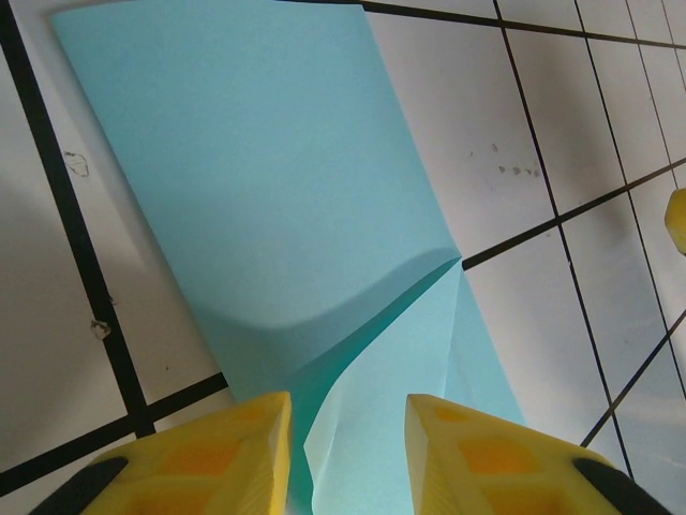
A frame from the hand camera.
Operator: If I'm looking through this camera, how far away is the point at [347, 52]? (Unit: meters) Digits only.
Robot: 0.141
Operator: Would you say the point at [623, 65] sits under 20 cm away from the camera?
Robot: No
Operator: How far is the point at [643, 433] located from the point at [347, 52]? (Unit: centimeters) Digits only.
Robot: 25.1
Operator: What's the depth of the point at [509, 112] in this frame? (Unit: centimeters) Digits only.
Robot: 19.7
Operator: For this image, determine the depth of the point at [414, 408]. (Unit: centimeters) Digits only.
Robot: 8.5
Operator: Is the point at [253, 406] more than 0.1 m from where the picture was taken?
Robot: No
